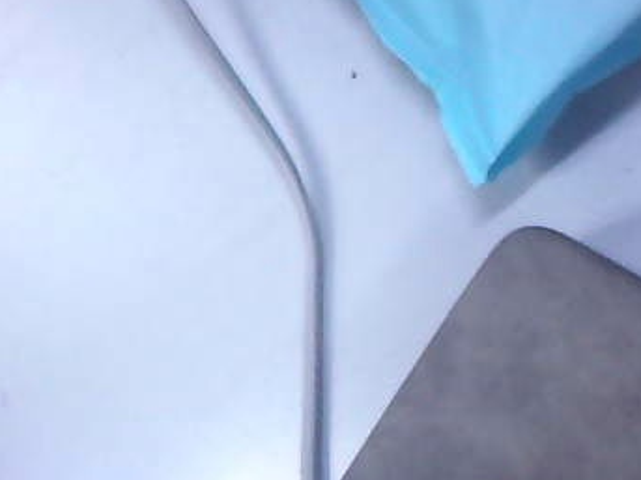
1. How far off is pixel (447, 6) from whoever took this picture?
roughly 7 inches
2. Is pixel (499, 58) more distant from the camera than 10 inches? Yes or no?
no
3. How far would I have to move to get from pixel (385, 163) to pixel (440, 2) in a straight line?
roughly 2 inches
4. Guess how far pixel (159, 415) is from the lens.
roughly 9 inches
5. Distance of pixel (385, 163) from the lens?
roughly 9 inches
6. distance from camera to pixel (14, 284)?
roughly 11 inches
